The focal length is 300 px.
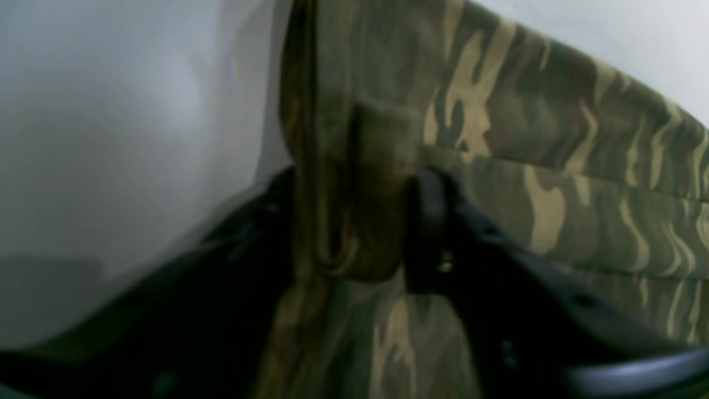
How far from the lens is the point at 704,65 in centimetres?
19.3

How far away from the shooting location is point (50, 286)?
90 millimetres

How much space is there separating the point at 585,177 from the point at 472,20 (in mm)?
96

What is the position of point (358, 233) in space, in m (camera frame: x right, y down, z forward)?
(-0.001, 0.010, 0.098)

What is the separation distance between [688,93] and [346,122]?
23.6 cm

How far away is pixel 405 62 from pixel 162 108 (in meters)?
0.089

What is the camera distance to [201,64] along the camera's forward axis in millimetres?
104

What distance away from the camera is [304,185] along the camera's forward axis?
9.8 cm

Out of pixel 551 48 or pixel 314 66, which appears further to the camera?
pixel 551 48

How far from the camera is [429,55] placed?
121 millimetres

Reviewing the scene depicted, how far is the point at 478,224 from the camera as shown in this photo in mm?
83

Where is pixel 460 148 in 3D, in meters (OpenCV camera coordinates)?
(0.042, -0.023, 0.127)

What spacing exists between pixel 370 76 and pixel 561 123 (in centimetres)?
10.2

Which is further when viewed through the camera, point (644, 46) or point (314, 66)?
point (644, 46)

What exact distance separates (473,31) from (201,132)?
4.54 inches

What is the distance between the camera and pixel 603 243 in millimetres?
146

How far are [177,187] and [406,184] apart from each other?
76 millimetres

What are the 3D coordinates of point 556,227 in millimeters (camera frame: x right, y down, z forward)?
(90, 11, 138)

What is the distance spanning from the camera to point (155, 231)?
0.323 ft

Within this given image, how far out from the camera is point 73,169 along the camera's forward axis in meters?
0.093
